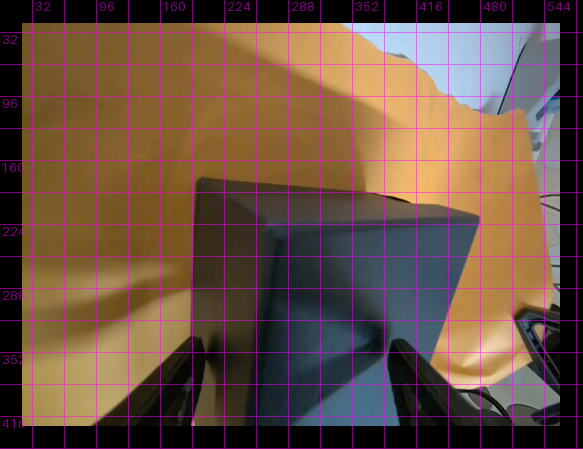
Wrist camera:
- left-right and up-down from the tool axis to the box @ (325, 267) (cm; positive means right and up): (1, 5)
